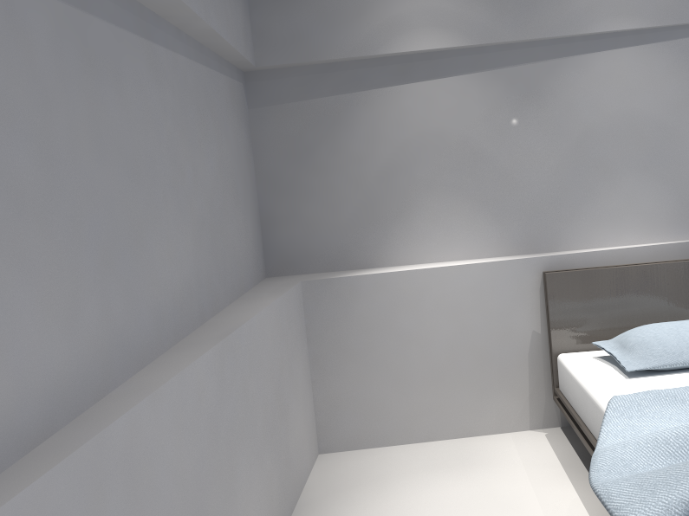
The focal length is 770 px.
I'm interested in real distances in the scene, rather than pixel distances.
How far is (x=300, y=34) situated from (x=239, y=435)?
7.13ft

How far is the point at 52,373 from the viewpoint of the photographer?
1.66 m

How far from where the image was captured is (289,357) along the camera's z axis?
345 cm

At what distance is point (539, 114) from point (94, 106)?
8.47ft

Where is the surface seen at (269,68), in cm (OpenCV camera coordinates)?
(-39, -99, 403)

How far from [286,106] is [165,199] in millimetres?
1657

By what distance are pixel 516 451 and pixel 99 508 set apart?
2541mm

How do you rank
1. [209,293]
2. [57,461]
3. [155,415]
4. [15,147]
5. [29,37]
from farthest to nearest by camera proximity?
[209,293], [155,415], [29,37], [15,147], [57,461]

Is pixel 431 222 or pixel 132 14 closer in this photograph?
pixel 132 14

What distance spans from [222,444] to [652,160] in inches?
107

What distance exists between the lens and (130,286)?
215cm

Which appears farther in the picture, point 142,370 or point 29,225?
point 142,370

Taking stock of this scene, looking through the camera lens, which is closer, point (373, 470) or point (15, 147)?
point (15, 147)

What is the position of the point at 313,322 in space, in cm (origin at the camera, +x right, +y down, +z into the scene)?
(-16, 33, 389)

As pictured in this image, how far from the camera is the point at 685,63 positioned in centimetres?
388

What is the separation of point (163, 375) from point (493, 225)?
2381 mm

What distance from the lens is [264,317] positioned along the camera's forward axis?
10.1 ft

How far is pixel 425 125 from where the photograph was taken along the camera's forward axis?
13.2ft

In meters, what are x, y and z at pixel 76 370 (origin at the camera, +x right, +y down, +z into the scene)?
(-0.61, 0.26, 1.77)

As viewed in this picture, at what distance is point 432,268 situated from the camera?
153 inches

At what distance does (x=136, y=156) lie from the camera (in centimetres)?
229

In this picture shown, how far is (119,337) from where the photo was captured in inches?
80.3

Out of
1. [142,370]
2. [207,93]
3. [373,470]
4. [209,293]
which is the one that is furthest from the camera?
[373,470]
